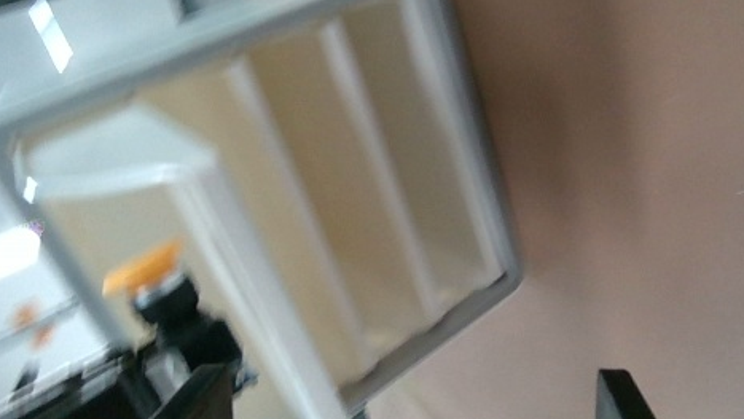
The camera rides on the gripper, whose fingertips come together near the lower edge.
Q1. For alignment with the pulled-out drawer located at (281, 306), would you move the gripper left or right?
A1. Left.

